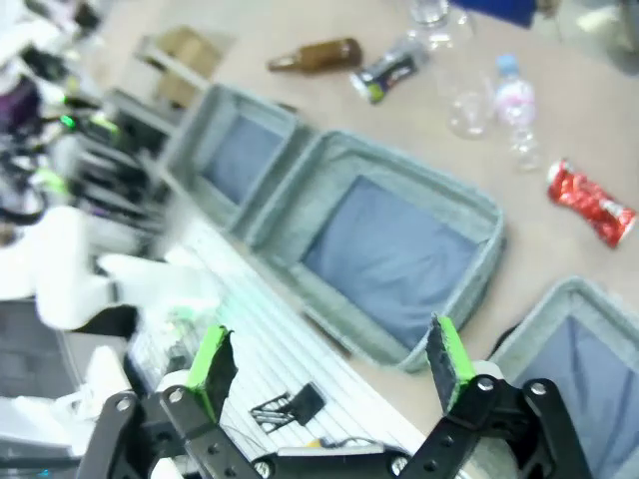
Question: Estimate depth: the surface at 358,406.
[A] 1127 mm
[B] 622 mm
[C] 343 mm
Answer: B

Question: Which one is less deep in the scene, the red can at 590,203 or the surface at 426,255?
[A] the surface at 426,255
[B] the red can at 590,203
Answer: B

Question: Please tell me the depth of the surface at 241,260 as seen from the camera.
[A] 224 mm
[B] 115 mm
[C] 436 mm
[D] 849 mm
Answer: D

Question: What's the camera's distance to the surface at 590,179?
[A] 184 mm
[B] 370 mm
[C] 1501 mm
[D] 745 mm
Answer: B

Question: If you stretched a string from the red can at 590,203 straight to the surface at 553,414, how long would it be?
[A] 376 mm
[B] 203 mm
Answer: A

